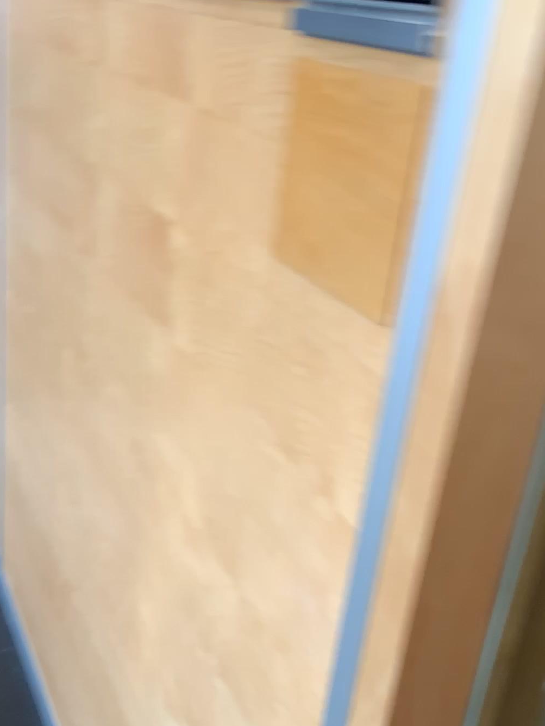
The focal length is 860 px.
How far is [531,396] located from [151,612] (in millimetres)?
833

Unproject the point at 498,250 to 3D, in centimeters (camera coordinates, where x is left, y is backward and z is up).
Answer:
(-15, -58, 8)

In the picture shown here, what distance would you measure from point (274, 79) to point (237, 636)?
62 centimetres

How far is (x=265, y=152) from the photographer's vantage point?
2.99 feet

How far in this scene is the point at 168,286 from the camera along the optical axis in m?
1.15

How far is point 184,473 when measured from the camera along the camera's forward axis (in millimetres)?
1127

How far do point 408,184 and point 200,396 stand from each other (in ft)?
1.57

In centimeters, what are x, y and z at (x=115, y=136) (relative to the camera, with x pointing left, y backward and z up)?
(23, -131, 34)

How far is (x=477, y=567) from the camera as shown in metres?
0.70

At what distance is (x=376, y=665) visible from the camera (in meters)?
0.74

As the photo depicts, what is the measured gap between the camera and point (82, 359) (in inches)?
59.5

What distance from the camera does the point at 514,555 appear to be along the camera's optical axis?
720mm

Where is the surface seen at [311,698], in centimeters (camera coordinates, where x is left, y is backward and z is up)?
(-4, -84, -33)

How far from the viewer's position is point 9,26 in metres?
1.79

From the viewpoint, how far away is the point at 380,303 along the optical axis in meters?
0.70

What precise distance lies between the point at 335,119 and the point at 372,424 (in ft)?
0.88

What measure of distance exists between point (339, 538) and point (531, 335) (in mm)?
289

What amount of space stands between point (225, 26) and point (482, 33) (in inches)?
18.3
